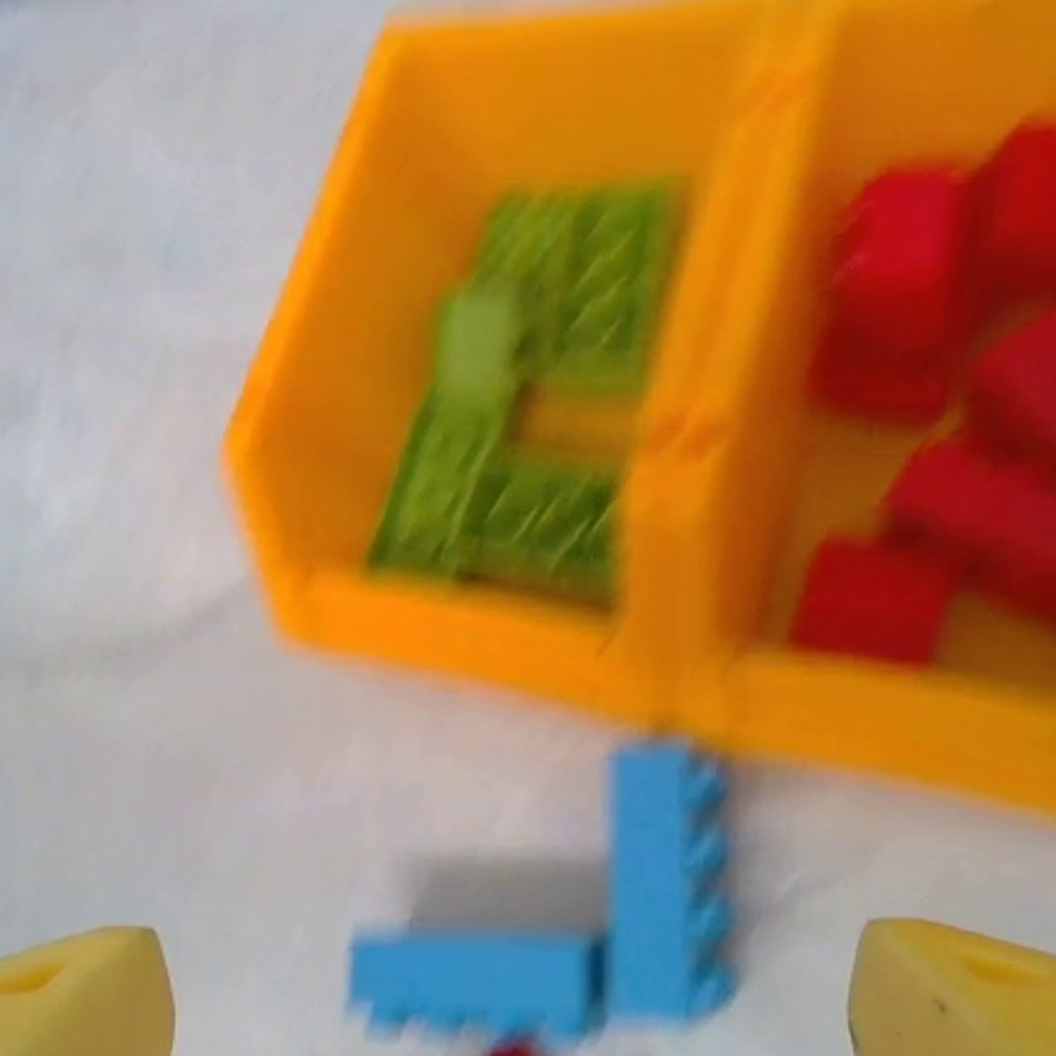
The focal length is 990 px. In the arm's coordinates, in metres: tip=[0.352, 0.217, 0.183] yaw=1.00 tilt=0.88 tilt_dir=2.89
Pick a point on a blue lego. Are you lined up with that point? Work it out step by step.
Blue lego: pixel (666, 864)
Where the gripper would land if lowered vertically: (749, 973)
Offset right in the image ≈ -0.012 m
Offset up in the image ≈ 0.024 m
Image right, in the arm's axes = (cos(yaw), sin(yaw)) = (cos(1.00), sin(1.00)) = (0.540, 0.841)
Image up, in the arm's axes = (-sin(yaw), cos(yaw)) = (-0.841, 0.540)
Move = offset right × image right + offset up × image up = -0.012 × (0.540, 0.841) + 0.024 × (-0.841, 0.540) = (-0.027, 0.003) m
New position = tip + move = (0.352, 0.217) + (-0.027, 0.003) = (0.325, 0.220) m
Distance to move = √((-0.027)² + 0.003²) = 0.027 m
Lined up (within 0.02 m)? 0.027 ≥ 0.02, so no
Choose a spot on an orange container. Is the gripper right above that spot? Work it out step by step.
Orange container: pixel (771, 106)
Where the gripper would land if lowered vertically: (749, 973)
Offset right in the image ≈ 0.035 m
Offset up in the image ≈ 0.185 m
Image right, in the arm's axes = (cos(yaw), sin(yaw)) = (cos(1.00), sin(1.00)) = (0.540, 0.841)
Image up, in the arm's axes = (-sin(yaw), cos(yaw)) = (-0.841, 0.540)
Move = offset right × image right + offset up × image up = 0.035 × (0.540, 0.841) + 0.185 × (-0.841, 0.540) = (-0.137, 0.129) m
New position = tip + move = (0.352, 0.217) + (-0.137, 0.129) = (0.215, 0.346) m
Distance to move = √((-0.137)² + 0.129²) = 0.188 m
Lined up (within 0.02 m)? 0.188 ≥ 0.02, so no
